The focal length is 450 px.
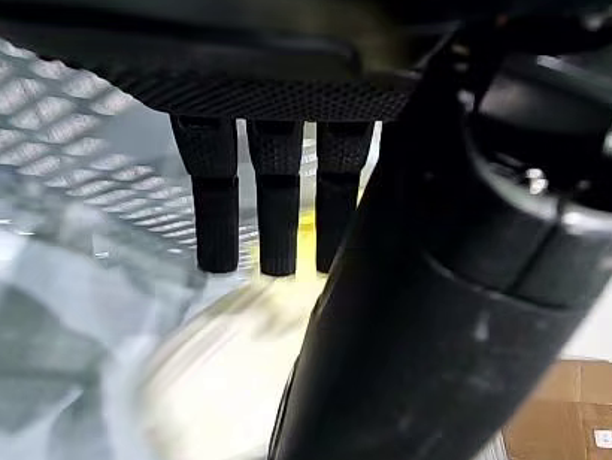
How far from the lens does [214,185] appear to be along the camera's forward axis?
152 millimetres

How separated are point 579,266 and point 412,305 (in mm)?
19

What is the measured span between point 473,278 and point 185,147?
0.354 ft

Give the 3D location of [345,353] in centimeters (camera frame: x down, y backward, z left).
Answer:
(1.8, -6.7, -0.6)

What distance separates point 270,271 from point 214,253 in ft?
0.075

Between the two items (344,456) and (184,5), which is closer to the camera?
(184,5)

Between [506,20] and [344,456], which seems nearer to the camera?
[506,20]

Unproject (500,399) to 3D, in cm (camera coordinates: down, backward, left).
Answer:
(2.3, -6.1, -2.7)

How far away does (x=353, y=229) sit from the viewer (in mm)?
68

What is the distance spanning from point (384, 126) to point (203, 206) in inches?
3.79

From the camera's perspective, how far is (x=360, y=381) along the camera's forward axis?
0.218 feet

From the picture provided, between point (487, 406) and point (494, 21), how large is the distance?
4.8cm

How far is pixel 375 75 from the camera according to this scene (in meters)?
0.061

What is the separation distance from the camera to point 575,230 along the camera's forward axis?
0.045 m

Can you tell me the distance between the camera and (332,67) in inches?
2.39

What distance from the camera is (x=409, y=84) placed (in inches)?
2.45

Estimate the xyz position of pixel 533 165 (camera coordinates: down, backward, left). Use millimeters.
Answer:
(-7, -52, -26)

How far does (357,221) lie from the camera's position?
67mm

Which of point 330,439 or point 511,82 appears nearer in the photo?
point 511,82

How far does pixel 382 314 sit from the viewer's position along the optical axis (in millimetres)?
60
